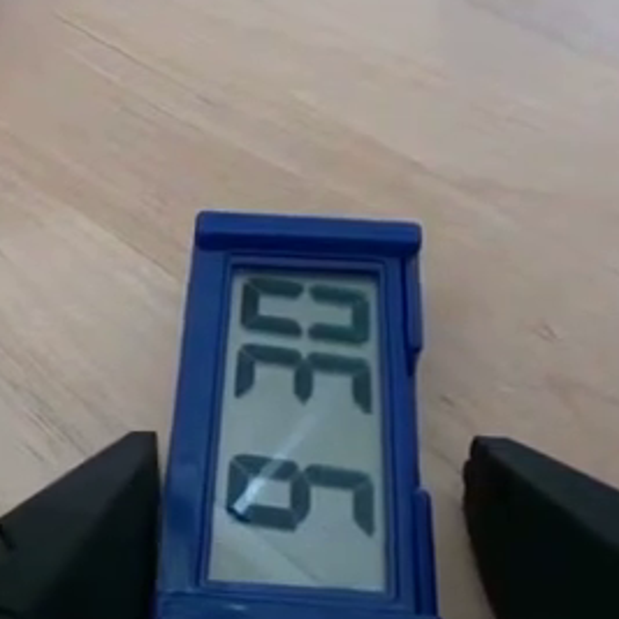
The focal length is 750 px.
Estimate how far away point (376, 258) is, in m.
0.10
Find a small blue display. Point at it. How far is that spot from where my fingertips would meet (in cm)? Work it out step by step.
Where the fingertips would meet: at (309, 456), depth ≈ 10.9 cm
Small blue display: at (307, 427), depth ≈ 9.0 cm
Forward = object depth - fingertip depth = 9.0 - 10.9 = -1.9 cm
Right of the fingertips ≈ -0.2 cm
Down from the fingertips ≈ -0.7 cm
Total distance = √(forward² + right² + down²) = √((-1.9)² + (-0.2)² + (-0.7)²) = 2.0 cm
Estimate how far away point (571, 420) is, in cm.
10.7
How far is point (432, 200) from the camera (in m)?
0.12
